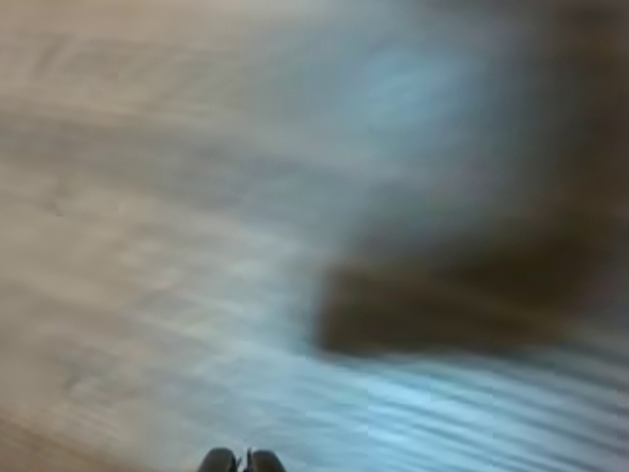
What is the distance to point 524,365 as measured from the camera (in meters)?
0.10

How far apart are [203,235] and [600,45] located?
6.5 cm

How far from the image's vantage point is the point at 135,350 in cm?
12.3

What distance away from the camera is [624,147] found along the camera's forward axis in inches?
3.49

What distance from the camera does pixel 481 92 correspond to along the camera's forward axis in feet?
0.30

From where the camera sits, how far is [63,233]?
11.8cm

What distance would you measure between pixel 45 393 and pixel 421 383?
82mm

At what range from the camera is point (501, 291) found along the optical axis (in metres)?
0.10

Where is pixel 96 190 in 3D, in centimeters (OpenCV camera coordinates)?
(-4.0, -0.8, 11.3)

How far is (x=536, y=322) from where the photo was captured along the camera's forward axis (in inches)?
3.92

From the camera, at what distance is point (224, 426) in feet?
0.40

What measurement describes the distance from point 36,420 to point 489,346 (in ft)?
0.33

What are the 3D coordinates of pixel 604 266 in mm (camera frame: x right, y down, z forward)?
(40, 4, 94)

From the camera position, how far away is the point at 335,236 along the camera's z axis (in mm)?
104

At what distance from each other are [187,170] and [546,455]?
0.07m

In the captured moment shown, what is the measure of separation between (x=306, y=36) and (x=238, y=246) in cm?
3.6

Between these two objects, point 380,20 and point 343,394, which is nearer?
point 380,20

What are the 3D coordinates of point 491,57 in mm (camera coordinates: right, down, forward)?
(24, -24, 89)

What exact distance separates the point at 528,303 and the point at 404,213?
0.90 inches
